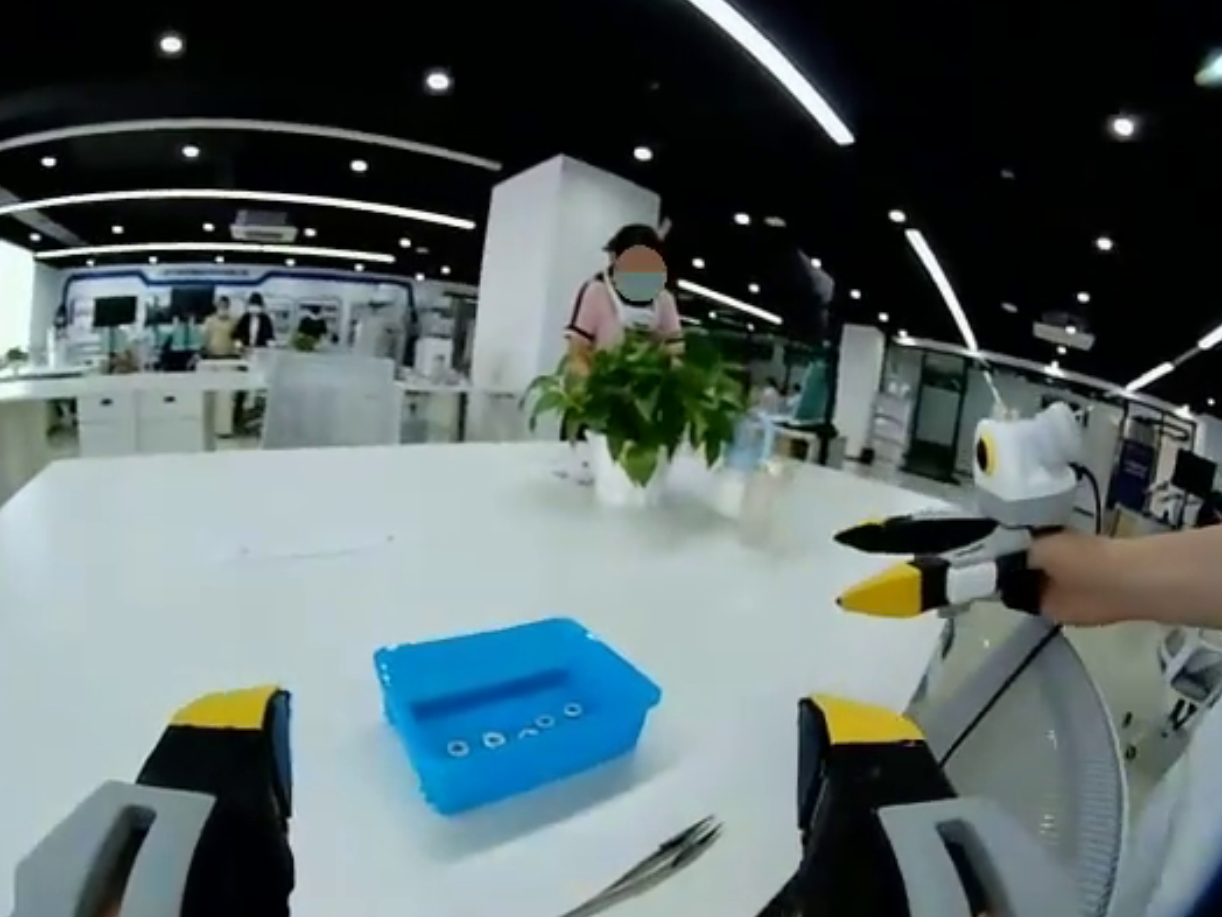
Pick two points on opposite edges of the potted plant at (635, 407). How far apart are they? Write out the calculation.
True size: about 22.7 cm
Endpoints: (603, 351), (669, 464)
Apparent size = sqrt((669 - 603)^2 + (464 - 351)^2) = 131 px
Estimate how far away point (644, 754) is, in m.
0.305
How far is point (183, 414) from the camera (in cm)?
197.1
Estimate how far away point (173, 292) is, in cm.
372.0
